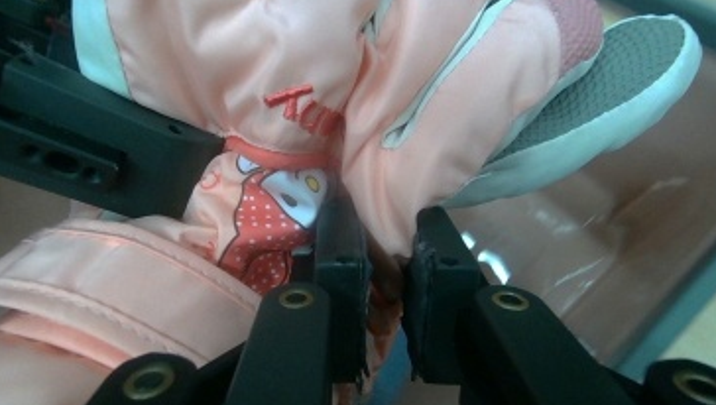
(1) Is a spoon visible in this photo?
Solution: No, none is visible.
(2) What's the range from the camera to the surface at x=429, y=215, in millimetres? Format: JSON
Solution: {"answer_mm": 92}
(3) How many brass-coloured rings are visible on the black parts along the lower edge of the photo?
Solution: Four rings.
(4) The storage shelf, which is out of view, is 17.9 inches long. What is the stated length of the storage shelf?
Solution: The storage shelf is stated to be 17.9 inches long.
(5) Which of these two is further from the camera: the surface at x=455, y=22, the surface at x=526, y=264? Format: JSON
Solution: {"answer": "surface at x=526, y=264"}
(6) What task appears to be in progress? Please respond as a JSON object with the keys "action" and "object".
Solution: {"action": "grasping or handling", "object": "pink padded glove"}
